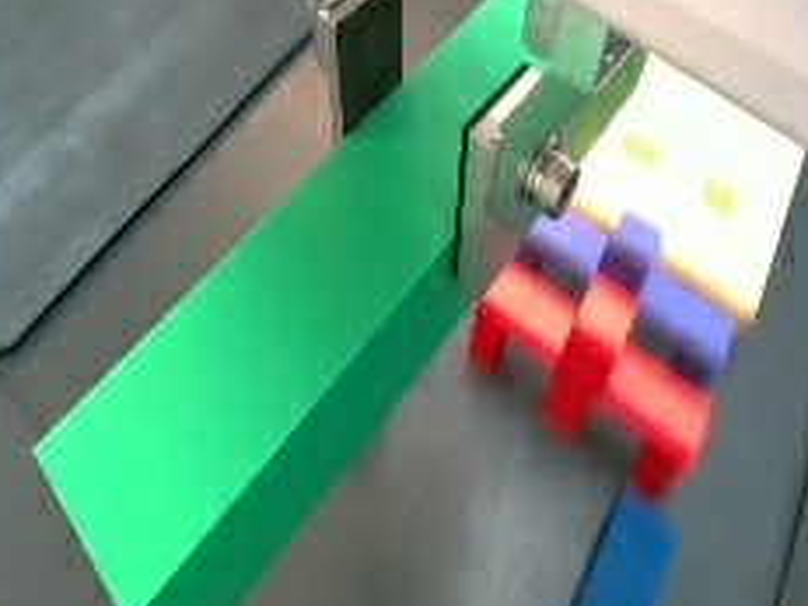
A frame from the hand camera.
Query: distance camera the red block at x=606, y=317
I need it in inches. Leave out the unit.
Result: 13.1
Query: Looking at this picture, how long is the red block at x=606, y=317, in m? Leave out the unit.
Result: 0.101
